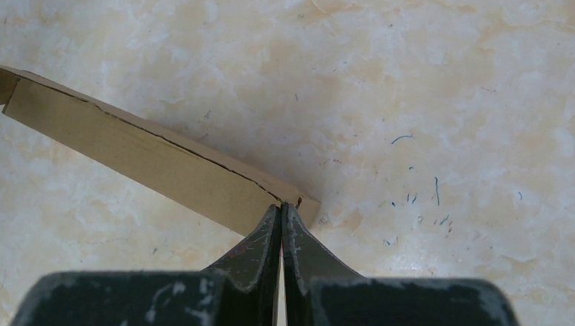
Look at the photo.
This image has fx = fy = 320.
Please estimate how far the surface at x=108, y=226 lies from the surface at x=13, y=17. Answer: Best guess: 11.1 in.
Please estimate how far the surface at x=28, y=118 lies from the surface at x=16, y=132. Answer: Best guess: 8.7 in.
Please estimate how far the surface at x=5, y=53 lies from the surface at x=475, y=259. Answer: Best guess: 21.5 in.
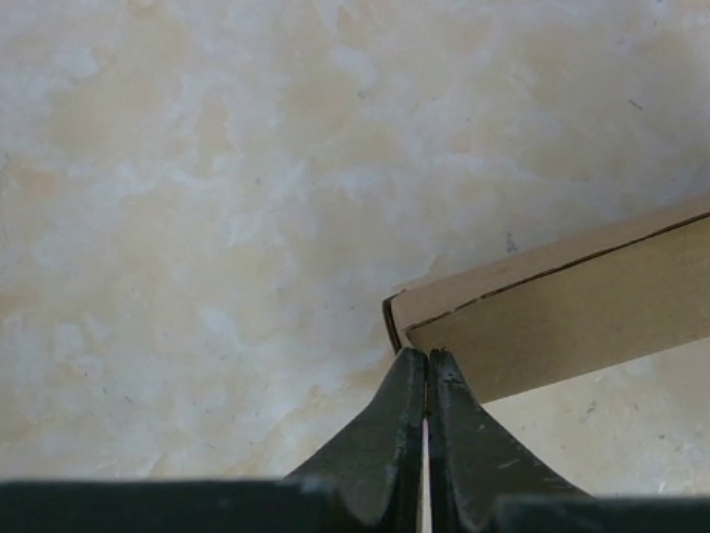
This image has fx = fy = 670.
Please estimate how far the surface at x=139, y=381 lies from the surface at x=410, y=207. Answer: Best guess: 5.6 in.
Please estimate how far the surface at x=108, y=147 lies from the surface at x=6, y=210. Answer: Best guess: 2.1 in.
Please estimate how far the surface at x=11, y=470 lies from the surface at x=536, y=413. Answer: Best guess: 8.9 in.
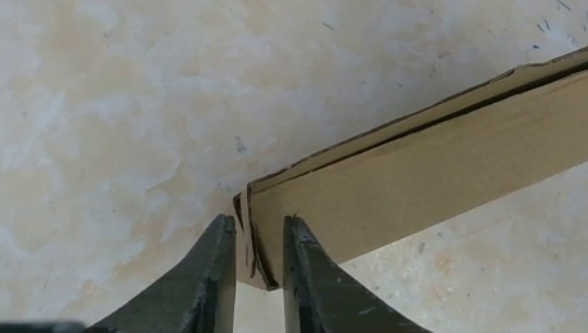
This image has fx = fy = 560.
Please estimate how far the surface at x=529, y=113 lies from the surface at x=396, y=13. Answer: Best guess: 6.7 in.
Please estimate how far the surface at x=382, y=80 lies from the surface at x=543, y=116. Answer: Best guess: 5.8 in.
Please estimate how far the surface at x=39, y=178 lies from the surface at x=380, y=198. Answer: Best guess: 7.7 in.
